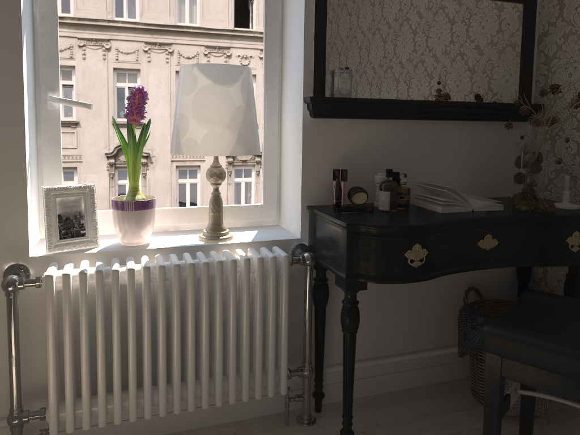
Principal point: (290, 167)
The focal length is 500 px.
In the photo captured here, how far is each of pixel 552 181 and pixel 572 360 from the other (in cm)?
112

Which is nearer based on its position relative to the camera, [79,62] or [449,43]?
[79,62]

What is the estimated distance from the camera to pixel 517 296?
230cm

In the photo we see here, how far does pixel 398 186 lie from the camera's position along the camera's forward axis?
1.91m

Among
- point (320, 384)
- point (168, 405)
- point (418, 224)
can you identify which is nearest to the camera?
point (418, 224)

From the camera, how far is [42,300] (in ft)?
5.45

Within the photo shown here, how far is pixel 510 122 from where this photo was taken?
2.24m

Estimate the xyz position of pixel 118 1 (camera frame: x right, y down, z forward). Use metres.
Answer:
(-0.65, -0.63, 1.89)

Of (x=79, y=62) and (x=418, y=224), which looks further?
(x=79, y=62)

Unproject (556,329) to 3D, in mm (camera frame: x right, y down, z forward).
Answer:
(759, 462, 1424)

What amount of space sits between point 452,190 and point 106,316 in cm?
131

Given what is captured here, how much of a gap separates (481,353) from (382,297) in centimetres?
44

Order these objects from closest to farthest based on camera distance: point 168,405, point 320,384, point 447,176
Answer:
1. point 168,405
2. point 320,384
3. point 447,176

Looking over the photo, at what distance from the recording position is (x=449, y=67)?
82.8 inches

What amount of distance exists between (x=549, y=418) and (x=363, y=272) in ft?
3.49

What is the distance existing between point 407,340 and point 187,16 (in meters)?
1.64

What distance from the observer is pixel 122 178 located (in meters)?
1.95

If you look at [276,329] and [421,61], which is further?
[421,61]

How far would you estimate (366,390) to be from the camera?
6.89 feet

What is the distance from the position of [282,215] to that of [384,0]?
3.19 feet

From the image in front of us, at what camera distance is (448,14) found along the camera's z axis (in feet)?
6.82

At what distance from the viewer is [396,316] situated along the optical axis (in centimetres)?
213

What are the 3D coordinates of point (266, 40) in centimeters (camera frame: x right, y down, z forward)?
(-10, -53, 208)
